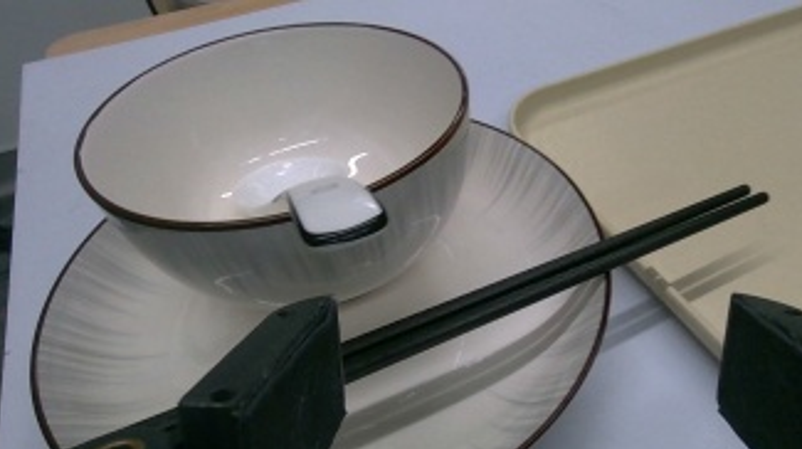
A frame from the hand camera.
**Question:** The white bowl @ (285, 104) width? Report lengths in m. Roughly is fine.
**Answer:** Around 0.11 m

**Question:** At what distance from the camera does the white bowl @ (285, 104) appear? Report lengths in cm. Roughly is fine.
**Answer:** Around 20 cm

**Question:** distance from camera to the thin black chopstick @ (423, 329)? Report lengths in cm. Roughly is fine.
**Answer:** Around 15 cm

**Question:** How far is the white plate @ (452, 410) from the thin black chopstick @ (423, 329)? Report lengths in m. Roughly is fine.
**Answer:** Around 0.03 m

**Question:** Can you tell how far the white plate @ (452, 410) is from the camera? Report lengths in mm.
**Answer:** Around 167 mm

